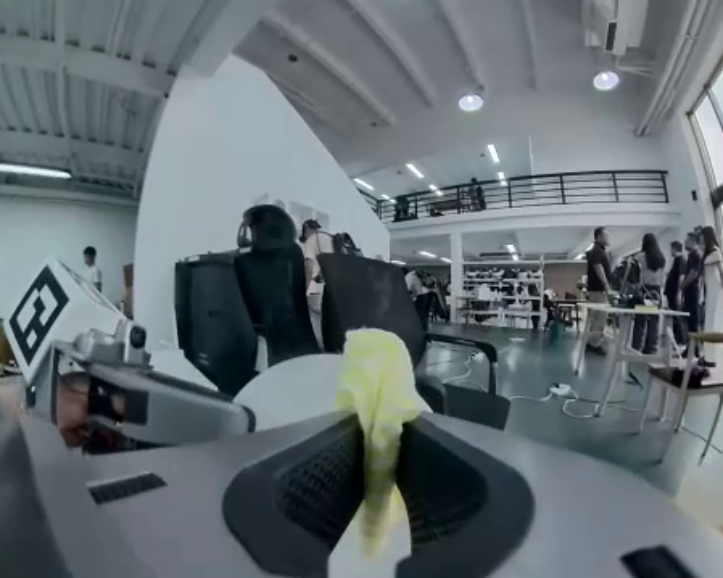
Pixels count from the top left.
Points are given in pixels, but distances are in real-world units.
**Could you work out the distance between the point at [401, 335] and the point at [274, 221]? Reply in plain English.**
The 3D distance between the point at [401, 335] and the point at [274, 221] comes to 66.3 centimetres.

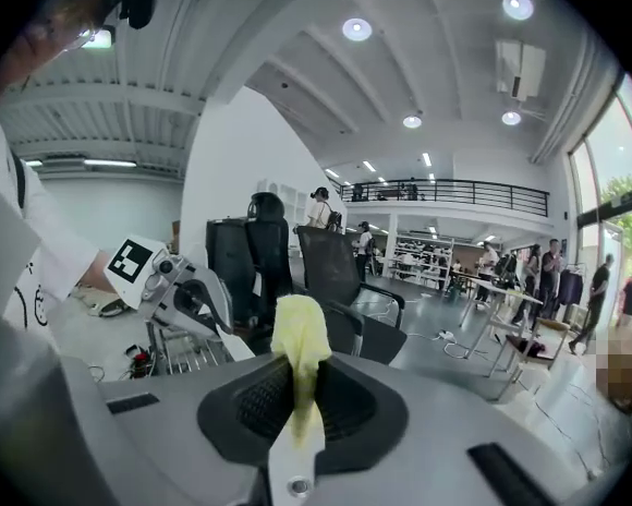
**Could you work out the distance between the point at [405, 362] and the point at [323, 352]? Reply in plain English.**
The 3D distance between the point at [405, 362] and the point at [323, 352] comes to 166.3 centimetres.

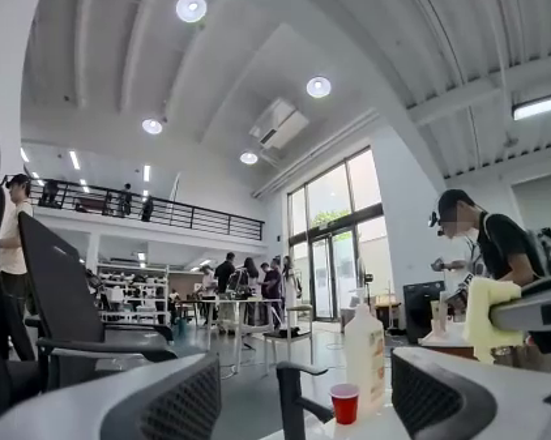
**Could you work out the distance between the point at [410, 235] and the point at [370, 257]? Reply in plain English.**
The 3D distance between the point at [410, 235] and the point at [370, 257] comes to 117.2 centimetres.

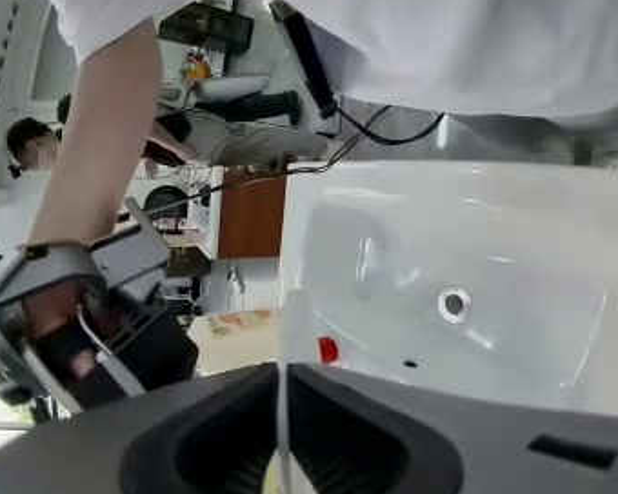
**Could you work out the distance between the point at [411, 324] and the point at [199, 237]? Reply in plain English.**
The 3D distance between the point at [411, 324] and the point at [199, 237] comes to 112.3 centimetres.

